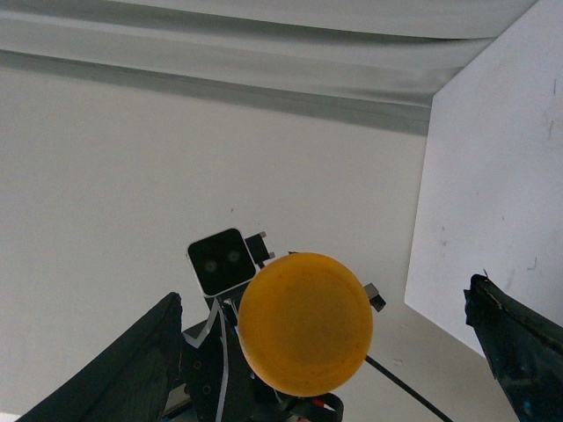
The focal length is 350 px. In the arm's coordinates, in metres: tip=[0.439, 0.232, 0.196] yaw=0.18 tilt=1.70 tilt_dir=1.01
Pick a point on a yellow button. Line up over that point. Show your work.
Yellow button: at (305, 325)
Spot straight below the gripper: (309, 293)
Offset right in the image ~ -0.009 m
Offset up in the image ~ -0.005 m
Image right, in the arm's axes = (cos(yaw), sin(yaw)) = (cos(0.18), sin(0.18)) = (0.984, 0.179)
Image up, in the arm's axes = (-sin(yaw), cos(yaw)) = (-0.179, 0.984)
Move = offset right * image right + offset up * image up = -0.009 * (0.984, 0.179) + (-0.005) * (-0.179, 0.984) = (-0.008, -0.007) m
Goal = tip + move = (0.439, 0.232) + (-0.008, -0.007) = (0.431, 0.225) m
Length of the move = sqrt((-0.008)**2 + (-0.007)**2) = 0.011 m
Lined up already (within 0.02 m)? 0.011 < 0.02, so yes
